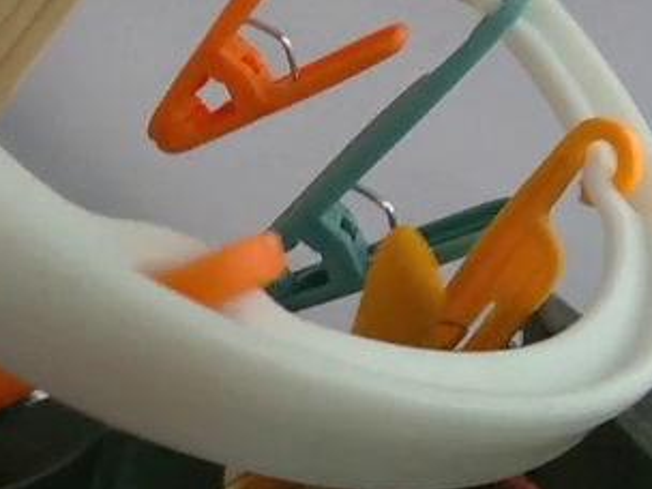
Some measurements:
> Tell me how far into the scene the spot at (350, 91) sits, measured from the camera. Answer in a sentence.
The spot at (350, 91) sits 780 mm from the camera.
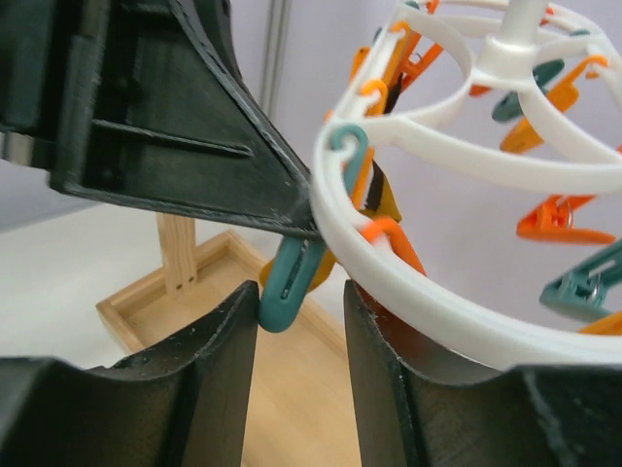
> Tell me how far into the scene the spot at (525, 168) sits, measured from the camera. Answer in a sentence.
The spot at (525, 168) sits 120 mm from the camera.
